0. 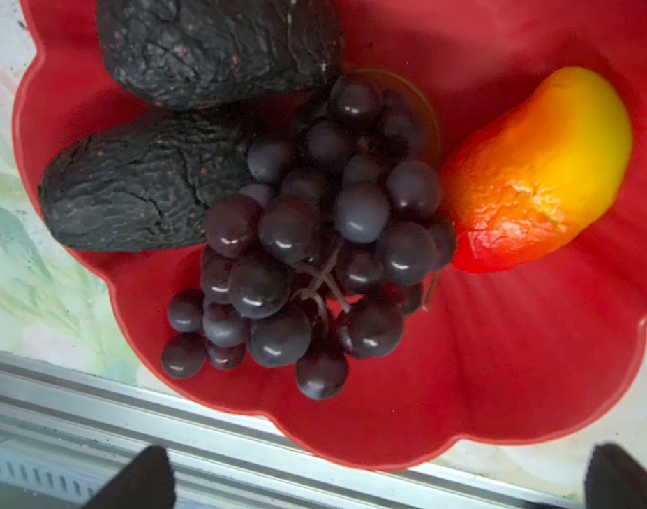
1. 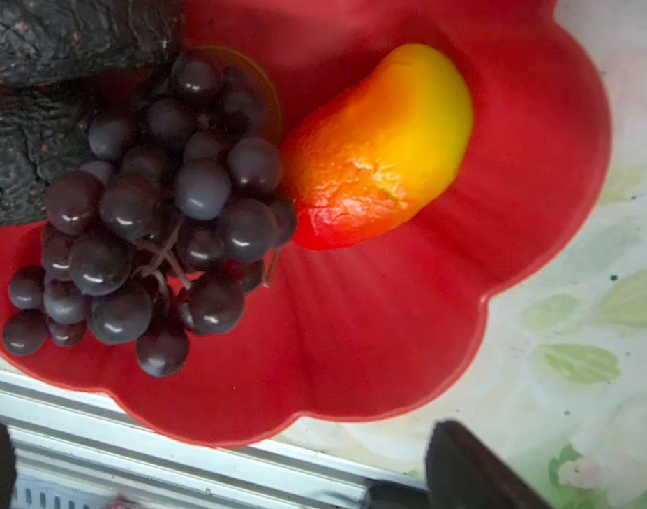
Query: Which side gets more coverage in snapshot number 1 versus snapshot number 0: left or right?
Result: Right
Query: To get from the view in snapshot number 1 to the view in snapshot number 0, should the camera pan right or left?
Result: Left
